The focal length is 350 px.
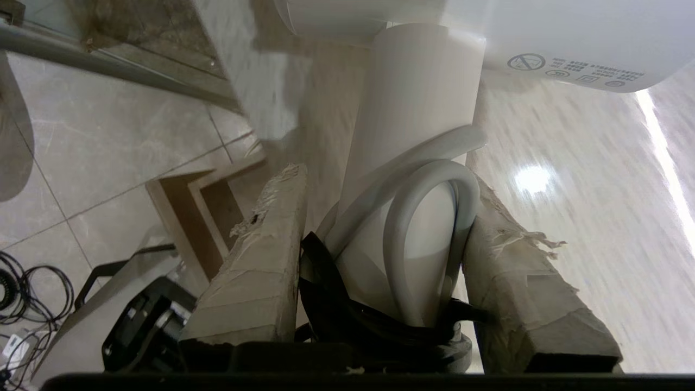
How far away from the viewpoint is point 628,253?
17.0 cm

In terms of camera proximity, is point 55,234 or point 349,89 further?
point 55,234

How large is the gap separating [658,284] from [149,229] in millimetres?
1081

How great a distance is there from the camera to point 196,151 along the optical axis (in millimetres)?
935

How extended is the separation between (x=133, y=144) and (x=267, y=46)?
95.7 centimetres

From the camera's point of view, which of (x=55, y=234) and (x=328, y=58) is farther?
(x=55, y=234)

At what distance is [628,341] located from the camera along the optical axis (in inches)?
6.89

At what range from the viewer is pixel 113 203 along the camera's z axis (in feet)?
3.227

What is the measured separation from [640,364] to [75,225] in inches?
49.54

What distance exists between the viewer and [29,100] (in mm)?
978

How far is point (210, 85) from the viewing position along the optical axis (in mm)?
893

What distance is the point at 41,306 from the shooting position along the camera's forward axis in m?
1.036

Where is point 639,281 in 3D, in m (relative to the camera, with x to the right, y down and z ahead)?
(0.142, 0.041, 0.171)

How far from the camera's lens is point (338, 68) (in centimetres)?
17.3

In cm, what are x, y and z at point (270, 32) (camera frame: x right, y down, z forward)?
(-4.0, -8.3, 17.6)

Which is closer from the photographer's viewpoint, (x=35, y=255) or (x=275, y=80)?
(x=275, y=80)

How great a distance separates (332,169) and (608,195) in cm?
13.2

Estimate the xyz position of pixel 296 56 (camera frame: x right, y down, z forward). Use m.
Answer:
(-0.027, -0.071, 0.176)

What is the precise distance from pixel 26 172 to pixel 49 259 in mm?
257

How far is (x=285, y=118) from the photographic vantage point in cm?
18.0

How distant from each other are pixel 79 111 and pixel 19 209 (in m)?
0.346
